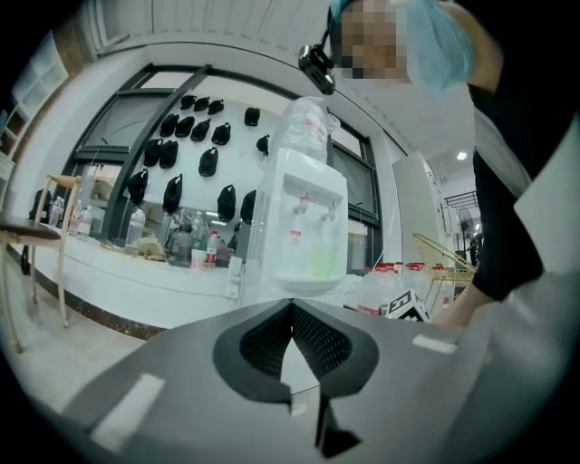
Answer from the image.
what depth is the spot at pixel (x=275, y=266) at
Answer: Approx. 351mm.
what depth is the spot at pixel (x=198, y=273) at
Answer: Approx. 527mm.
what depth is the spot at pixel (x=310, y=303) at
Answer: Approx. 100mm.
